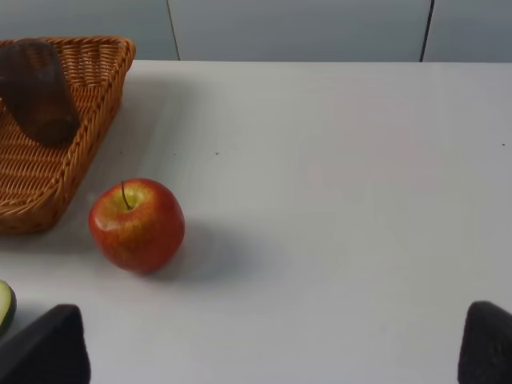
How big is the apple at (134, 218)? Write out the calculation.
Real size ≈ 8.2 cm
Opposite edges: (113, 187), (164, 263)
Apparent size = √((164 - 113)² + (263 - 187)²) = 92 px
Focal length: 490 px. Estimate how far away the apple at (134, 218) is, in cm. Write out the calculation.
Depth = focal length × real size / apparent size = 490 × 8.2 / 92 = 43.7 cm
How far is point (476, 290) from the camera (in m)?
0.421
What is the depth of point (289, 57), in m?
0.877
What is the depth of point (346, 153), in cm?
54.3
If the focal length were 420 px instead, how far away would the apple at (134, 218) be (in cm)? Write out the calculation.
Depth = focal length × real size / apparent size = 420 × 8.2 / 92 = 37.4 cm
